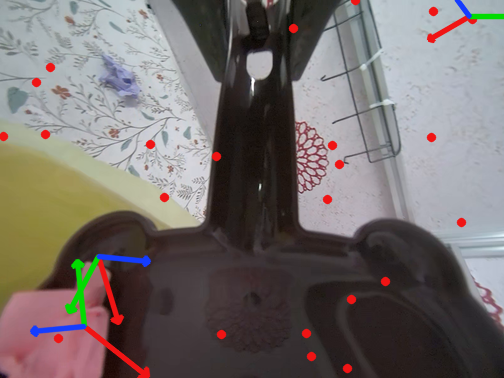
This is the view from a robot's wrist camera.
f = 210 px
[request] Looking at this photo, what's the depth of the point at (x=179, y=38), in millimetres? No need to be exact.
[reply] The depth is 531 mm.
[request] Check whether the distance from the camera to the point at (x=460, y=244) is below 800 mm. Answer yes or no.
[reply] yes
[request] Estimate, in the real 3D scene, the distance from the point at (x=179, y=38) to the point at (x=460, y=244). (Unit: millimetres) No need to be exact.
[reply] Around 738 mm.
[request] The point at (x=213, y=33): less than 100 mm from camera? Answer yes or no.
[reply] yes
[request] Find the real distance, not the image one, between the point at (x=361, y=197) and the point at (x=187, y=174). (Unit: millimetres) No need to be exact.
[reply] Somewhere around 384 mm.
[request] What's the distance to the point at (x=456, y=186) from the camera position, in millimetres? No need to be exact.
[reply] The point at (x=456, y=186) sits about 375 mm away.
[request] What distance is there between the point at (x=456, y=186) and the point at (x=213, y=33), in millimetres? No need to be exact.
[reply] Estimated: 496 mm.
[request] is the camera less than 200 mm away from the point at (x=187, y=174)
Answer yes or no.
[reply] no
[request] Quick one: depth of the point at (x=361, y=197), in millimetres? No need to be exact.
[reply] I'd estimate 468 mm.
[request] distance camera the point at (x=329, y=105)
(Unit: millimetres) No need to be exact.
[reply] 428 mm or so.
